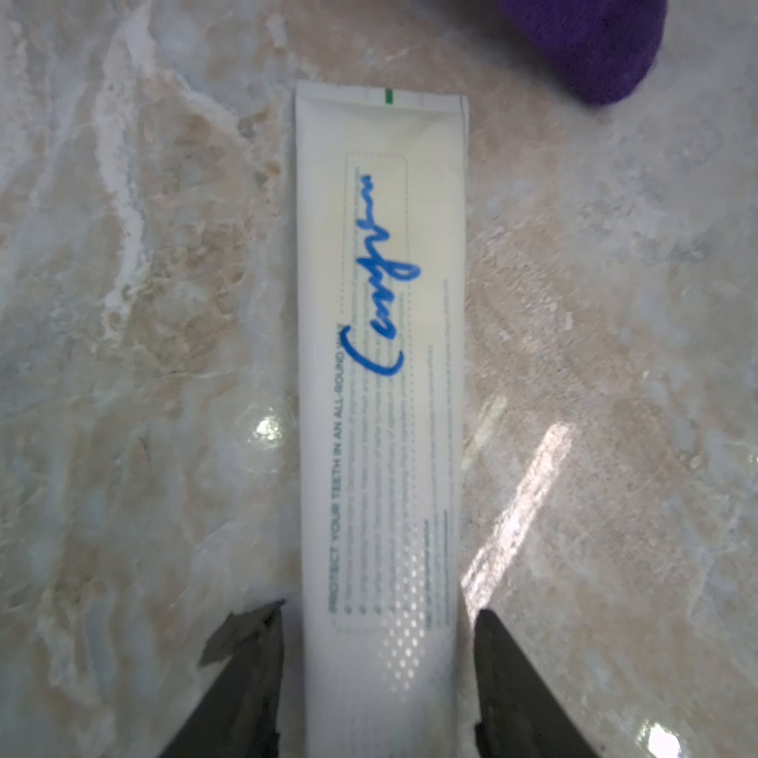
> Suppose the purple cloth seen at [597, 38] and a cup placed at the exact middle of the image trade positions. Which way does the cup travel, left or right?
right
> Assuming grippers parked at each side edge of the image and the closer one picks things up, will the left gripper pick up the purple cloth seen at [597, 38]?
no
